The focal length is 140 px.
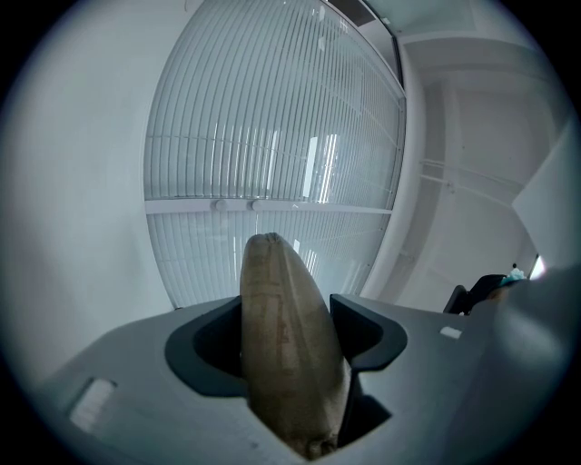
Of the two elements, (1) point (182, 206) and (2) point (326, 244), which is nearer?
(1) point (182, 206)

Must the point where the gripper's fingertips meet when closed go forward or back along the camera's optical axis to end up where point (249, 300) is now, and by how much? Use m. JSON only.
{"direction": "back", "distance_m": 0.033}

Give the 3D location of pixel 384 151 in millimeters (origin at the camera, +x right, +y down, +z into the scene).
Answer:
(643, -538, 755)

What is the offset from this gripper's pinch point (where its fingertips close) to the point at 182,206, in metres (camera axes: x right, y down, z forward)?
(-0.272, -0.110, 0.172)

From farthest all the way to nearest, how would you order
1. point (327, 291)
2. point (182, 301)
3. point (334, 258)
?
1. point (327, 291)
2. point (334, 258)
3. point (182, 301)

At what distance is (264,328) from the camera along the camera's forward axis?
0.205 feet

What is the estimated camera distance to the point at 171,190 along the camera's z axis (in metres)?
0.27

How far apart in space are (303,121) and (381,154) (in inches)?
26.65

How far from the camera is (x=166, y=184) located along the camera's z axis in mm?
259

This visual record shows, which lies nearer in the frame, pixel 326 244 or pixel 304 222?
pixel 304 222

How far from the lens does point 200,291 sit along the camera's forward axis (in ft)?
1.31

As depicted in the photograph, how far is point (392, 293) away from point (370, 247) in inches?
64.57

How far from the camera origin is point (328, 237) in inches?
27.03

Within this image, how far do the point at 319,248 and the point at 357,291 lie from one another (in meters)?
1.06

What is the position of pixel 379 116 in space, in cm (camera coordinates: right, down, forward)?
(54.2, -69.3, 60.9)

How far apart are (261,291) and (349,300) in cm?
5.4

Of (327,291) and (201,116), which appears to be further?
(327,291)

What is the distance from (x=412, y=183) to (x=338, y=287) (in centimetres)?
145.9

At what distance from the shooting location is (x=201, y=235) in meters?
0.35

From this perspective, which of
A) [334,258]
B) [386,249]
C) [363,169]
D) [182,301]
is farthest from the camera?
[386,249]

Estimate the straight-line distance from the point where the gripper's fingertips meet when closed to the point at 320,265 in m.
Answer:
0.67

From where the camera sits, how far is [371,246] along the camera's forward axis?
1.13m

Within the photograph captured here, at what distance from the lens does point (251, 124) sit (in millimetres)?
318

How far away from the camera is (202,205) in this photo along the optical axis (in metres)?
0.31

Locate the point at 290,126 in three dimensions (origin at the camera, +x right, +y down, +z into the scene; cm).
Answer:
(-0.1, -33.0, 37.8)

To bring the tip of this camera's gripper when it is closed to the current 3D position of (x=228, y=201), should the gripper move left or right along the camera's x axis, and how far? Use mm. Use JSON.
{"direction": "left", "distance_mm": 173}

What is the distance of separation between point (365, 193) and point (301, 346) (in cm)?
87.7
